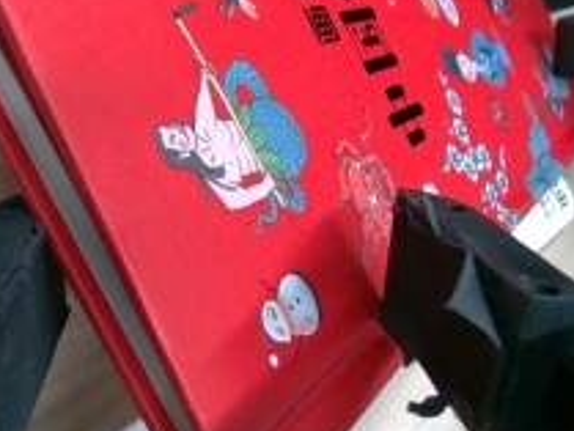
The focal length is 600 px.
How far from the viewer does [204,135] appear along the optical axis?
91 mm

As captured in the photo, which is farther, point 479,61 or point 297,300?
point 479,61

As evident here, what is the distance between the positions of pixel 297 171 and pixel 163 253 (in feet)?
0.114

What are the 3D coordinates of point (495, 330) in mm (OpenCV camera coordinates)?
(25, 14, 79)

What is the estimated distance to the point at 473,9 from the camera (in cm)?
21.4

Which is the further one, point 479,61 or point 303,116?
point 479,61

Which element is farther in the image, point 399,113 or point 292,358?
point 399,113

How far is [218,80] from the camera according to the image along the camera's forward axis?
0.317ft

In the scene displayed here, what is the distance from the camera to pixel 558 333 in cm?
7.5

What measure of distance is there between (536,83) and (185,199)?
19.3 cm

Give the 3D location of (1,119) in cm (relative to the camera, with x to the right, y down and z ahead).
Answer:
(-3.8, -1.3, 7.4)

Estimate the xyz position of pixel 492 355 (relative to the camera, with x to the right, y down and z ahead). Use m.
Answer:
(0.024, 0.017, 0.077)

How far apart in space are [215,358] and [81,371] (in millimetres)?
56

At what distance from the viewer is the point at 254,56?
4.20 inches

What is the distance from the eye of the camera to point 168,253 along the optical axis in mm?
81

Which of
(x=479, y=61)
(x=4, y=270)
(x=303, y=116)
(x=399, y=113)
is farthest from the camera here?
(x=479, y=61)

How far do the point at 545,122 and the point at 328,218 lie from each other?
0.508 ft

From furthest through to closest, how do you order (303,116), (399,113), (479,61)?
(479,61) → (399,113) → (303,116)

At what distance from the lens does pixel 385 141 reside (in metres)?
0.144

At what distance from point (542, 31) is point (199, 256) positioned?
0.224 meters

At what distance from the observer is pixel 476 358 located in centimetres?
8.0

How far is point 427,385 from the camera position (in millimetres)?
187

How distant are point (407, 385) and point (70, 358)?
0.101 metres
